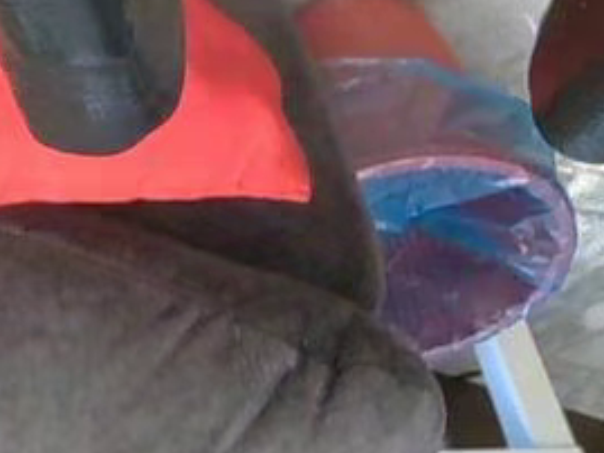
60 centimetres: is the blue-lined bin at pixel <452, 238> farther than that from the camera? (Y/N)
Y
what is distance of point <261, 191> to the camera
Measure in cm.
approximately 30.3 centimetres
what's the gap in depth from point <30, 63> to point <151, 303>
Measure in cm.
approximately 21.7 centimetres
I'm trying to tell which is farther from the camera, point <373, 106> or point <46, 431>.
point <373, 106>
